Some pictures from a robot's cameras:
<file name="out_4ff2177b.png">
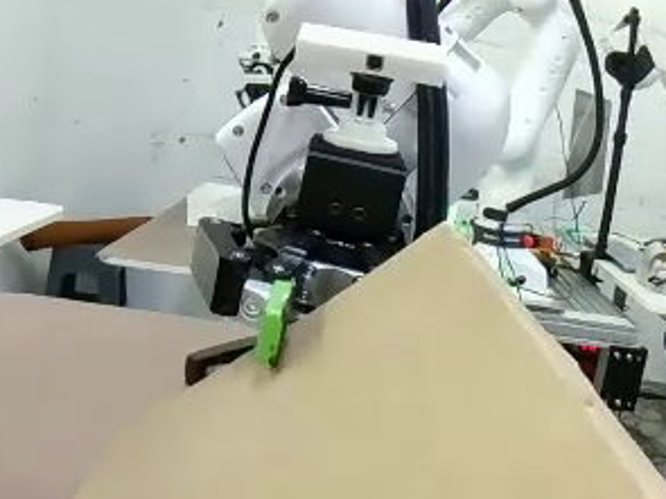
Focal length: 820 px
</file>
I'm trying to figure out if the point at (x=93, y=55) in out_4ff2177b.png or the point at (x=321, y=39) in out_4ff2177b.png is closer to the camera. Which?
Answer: The point at (x=321, y=39) in out_4ff2177b.png sits closer.
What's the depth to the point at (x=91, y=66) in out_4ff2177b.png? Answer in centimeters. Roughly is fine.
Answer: I'd estimate 313 centimetres.
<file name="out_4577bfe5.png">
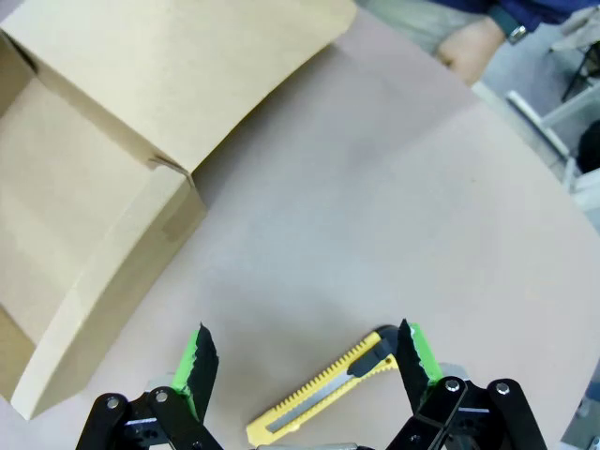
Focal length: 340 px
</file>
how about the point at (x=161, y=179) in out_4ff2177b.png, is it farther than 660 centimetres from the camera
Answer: no
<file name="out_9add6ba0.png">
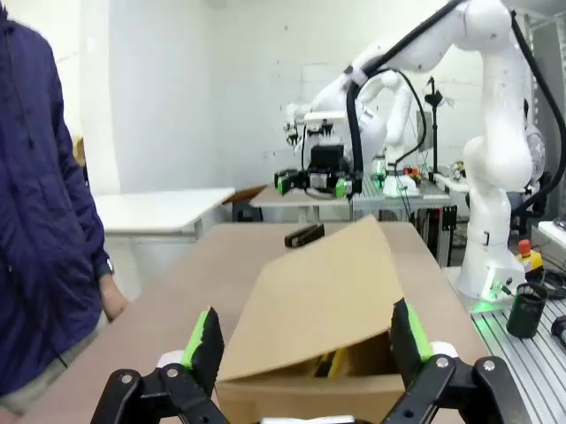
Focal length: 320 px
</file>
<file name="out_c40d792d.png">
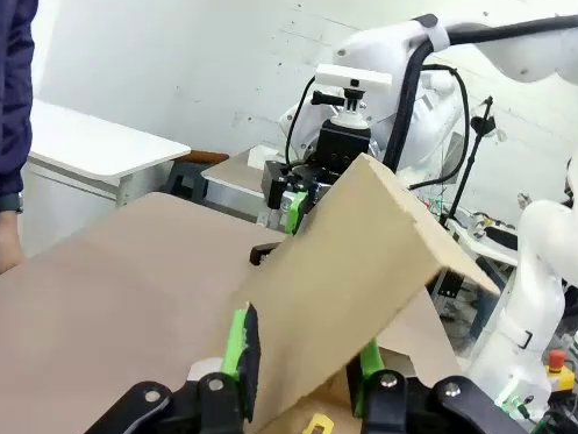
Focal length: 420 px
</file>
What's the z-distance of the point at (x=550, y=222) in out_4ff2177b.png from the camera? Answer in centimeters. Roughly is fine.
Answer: Looks like 253 centimetres.
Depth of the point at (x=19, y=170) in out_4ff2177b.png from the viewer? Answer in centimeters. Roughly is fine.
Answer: That's 299 centimetres.
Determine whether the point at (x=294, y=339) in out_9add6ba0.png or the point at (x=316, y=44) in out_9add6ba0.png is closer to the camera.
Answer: The point at (x=294, y=339) in out_9add6ba0.png is in front.
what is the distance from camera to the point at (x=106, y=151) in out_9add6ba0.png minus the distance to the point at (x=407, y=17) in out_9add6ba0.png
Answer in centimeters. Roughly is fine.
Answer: Depth difference is -99 centimetres.
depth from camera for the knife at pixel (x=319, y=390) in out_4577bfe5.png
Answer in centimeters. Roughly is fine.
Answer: Around 24 centimetres.
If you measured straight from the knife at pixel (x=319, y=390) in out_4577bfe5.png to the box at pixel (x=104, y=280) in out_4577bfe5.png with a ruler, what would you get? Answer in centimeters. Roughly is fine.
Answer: 17 centimetres or so.
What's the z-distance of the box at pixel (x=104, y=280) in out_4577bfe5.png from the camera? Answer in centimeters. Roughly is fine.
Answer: 15 centimetres.
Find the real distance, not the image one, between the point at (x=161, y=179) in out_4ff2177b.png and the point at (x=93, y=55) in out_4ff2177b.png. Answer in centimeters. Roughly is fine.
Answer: Best guess: 57 centimetres.
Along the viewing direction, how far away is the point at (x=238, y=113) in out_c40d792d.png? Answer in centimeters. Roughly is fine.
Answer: The point at (x=238, y=113) in out_c40d792d.png sits about 318 centimetres away.
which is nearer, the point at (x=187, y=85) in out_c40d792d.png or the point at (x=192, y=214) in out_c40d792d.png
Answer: The point at (x=192, y=214) in out_c40d792d.png is nearer.
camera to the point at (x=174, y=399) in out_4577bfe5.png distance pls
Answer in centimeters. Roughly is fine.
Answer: Depth: 10 centimetres.
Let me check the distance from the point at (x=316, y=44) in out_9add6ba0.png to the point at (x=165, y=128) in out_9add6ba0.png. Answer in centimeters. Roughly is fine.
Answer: Approximately 177 centimetres.
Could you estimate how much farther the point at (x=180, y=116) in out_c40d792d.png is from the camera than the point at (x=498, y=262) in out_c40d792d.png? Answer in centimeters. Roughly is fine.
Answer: 125 centimetres, approximately.
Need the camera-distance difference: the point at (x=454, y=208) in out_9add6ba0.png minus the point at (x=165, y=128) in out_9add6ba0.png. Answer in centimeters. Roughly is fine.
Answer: My estimate is -61 centimetres.
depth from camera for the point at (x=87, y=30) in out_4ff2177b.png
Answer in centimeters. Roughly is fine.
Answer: Roughly 310 centimetres.
